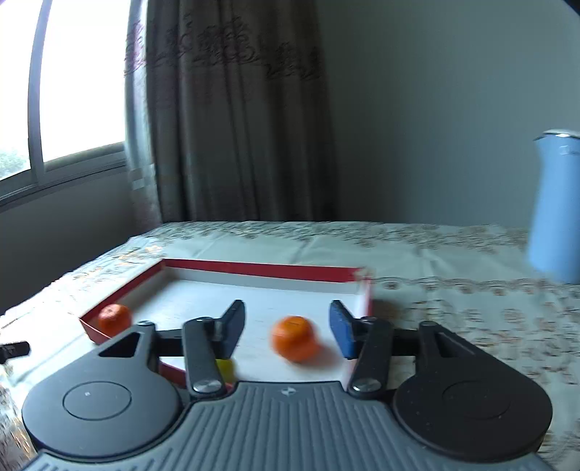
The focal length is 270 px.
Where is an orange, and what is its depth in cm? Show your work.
Pixel: (294, 339)
Endpoints: (272, 349), (315, 331)
Span in the image = √((315 - 272)² + (349 - 331)²) = 47 px
Physical span ≈ 4.2 cm
Depth = focal length × physical span / span in the image = 270 × 4.2 / 47 = 24.1 cm
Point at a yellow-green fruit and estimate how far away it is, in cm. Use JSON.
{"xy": [227, 368], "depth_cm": 19.2}
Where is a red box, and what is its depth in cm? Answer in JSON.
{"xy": [261, 269], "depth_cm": 36.2}
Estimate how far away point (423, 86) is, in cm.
86.2
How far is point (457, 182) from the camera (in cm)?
90.3
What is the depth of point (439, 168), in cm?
93.7
